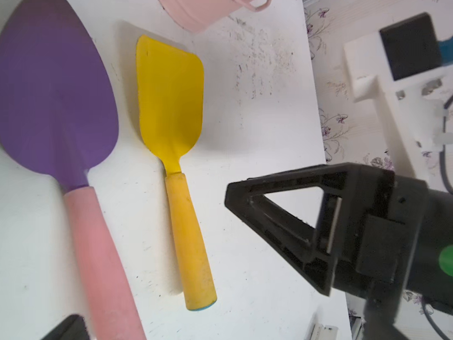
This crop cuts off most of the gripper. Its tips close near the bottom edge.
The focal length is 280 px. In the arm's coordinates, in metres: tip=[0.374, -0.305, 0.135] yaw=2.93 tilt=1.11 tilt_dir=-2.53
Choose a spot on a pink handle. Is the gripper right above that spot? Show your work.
Pink handle: pixel (111, 304)
Where the gripper would land: (63, 293)
Error right in the picture ≈ 0.015 m
Error up in the picture ≈ -0.005 m
Picture right, in the arm's axes = (cos(yaw), sin(yaw)) = (cos(2.93), sin(2.93)) = (-0.978, 0.210)
Picture up, in the arm's axes = (-sin(yaw), cos(yaw)) = (-0.210, -0.978)
Move = error right × picture right + error up × picture up = 0.015 × (-0.978, 0.210) + (-0.005) × (-0.210, -0.978) = (-0.014, 0.008) m
Goal = tip + move = (0.374, -0.305) + (-0.014, 0.008) = (0.360, -0.297) m
Length of the move = √((-0.014)² + 0.008²) = 0.016 m
Lined up (within 0.02 m)? 0.016 < 0.02, so yes
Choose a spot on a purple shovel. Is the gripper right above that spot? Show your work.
Purple shovel: pixel (53, 104)
Where the gripper would land: (63, 293)
Error right in the picture ≈ -0.023 m
Error up in the picture ≈ 0.103 m
Picture right, in the arm's axes = (cos(yaw), sin(yaw)) = (cos(2.93), sin(2.93)) = (-0.978, 0.210)
Picture up, in the arm's axes = (-sin(yaw), cos(yaw)) = (-0.210, -0.978)
Move = error right × picture right + error up × picture up = -0.023 × (-0.978, 0.210) + 0.103 × (-0.210, -0.978) = (0.001, -0.106) m
Goal = tip + move = (0.374, -0.305) + (0.001, -0.106) = (0.375, -0.411) m
Length of the move = √(0.001² + (-0.106)²) = 0.106 m
Lined up (within 0.02 m)? 0.106 ≥ 0.02, so no
